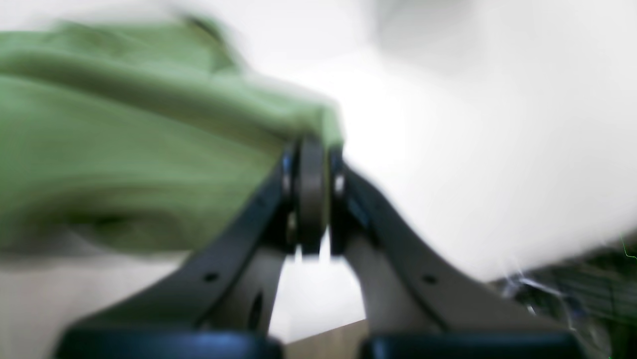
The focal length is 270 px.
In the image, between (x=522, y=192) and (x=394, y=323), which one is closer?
(x=394, y=323)

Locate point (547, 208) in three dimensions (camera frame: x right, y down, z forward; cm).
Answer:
(40.5, 5.1, 47.9)

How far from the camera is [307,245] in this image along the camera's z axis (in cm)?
9.6

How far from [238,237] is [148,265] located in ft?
1.118

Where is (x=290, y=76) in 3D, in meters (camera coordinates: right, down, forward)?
(-0.040, -0.144, 0.385)

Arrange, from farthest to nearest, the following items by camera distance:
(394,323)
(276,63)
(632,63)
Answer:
(632,63)
(276,63)
(394,323)

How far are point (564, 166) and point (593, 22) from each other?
284mm

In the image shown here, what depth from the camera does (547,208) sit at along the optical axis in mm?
479

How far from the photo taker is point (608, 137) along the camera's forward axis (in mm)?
512

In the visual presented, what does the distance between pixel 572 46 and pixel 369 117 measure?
16.64 inches

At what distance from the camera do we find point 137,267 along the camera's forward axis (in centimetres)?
33.5

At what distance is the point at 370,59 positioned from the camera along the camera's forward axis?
40.9cm

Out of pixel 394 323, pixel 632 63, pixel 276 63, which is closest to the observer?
pixel 394 323

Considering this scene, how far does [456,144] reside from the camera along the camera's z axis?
43.8 centimetres

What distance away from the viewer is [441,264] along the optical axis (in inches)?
2.41

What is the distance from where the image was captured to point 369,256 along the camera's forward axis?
0.248ft

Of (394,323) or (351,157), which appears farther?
(351,157)

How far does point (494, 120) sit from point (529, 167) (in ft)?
0.350

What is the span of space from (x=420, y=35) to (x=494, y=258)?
38.1 cm

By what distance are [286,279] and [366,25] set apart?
1.271 feet

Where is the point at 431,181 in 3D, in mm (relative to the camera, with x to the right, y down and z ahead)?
(176, 3, 428)

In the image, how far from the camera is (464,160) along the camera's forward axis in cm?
44.1

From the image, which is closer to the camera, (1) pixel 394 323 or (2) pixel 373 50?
(1) pixel 394 323
